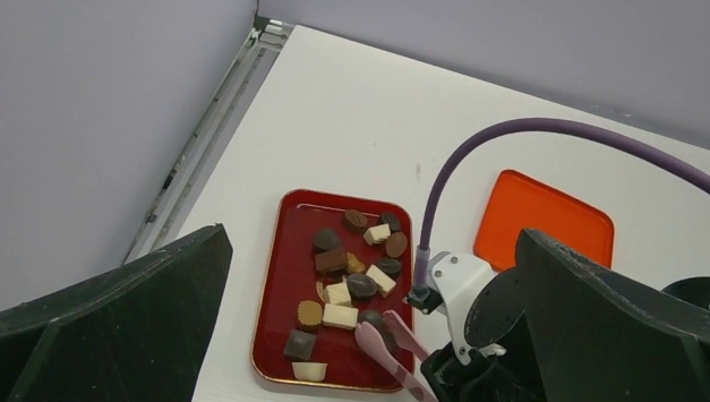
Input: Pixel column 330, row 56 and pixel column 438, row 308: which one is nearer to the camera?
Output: pixel column 438, row 308
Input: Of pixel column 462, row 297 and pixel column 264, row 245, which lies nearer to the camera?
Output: pixel column 462, row 297
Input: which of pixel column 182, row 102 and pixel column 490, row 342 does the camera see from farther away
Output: pixel column 182, row 102
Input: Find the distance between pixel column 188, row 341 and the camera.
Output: 0.12m
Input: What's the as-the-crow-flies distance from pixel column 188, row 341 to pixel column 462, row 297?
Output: 0.26m
